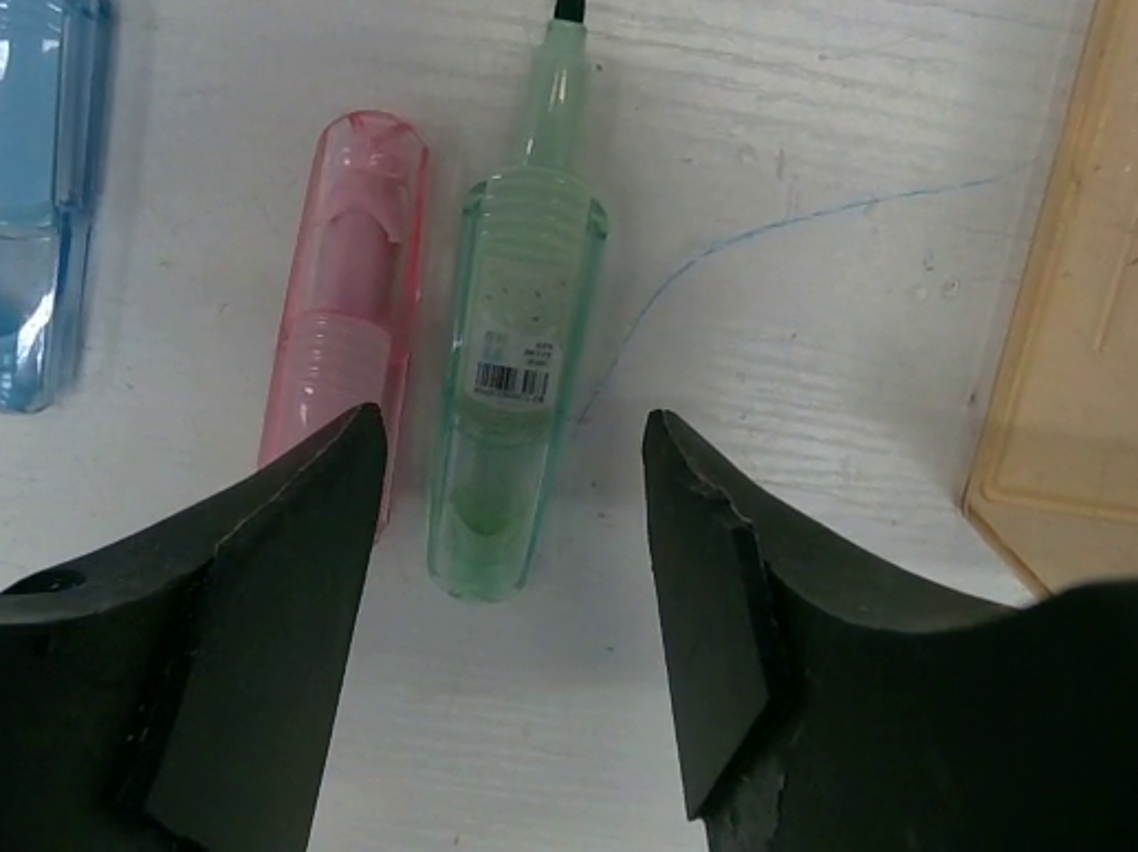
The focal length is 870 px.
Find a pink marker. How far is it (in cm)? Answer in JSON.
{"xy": [355, 278], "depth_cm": 15.8}
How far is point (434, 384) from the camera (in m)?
0.17
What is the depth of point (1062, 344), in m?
0.16
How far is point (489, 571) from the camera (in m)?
0.17
